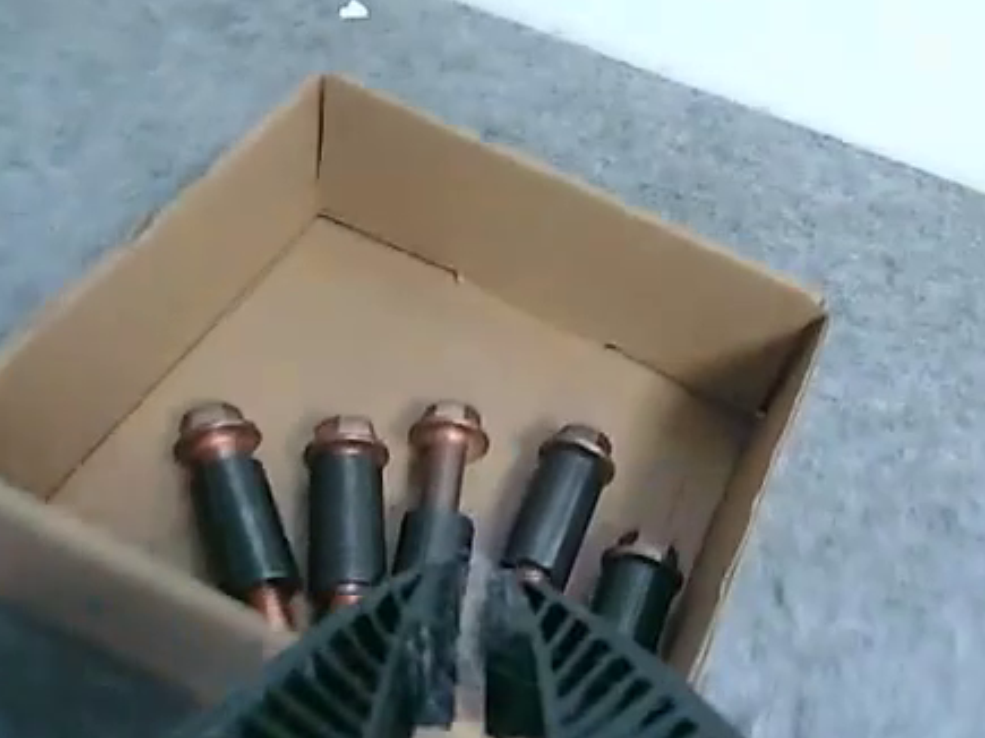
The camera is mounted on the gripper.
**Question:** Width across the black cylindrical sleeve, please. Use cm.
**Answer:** 1.7 cm

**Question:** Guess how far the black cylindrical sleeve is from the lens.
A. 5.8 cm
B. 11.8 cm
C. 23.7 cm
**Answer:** C

